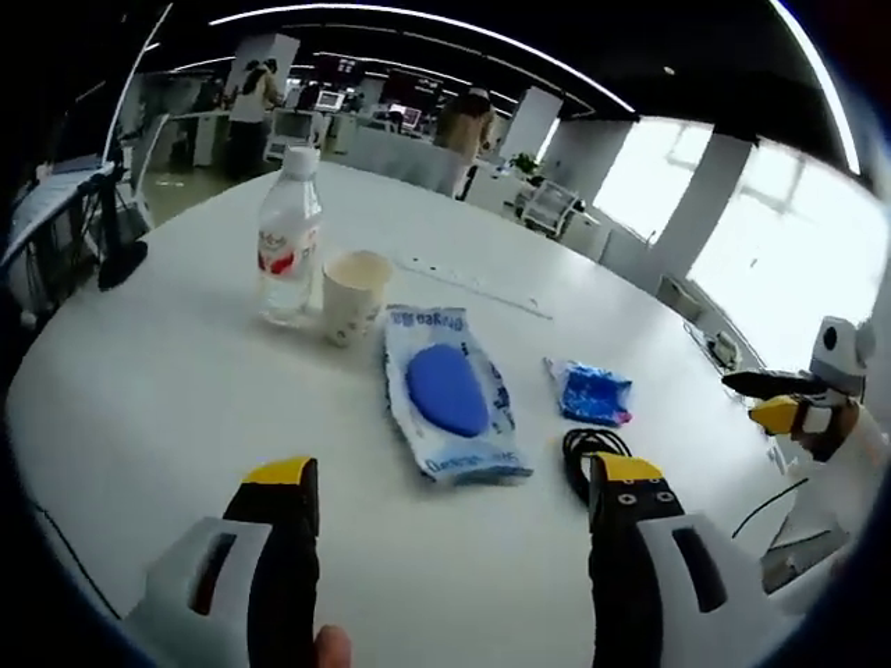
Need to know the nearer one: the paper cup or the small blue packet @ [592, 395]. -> the paper cup
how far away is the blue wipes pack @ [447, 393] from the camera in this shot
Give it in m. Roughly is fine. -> about 0.28 m
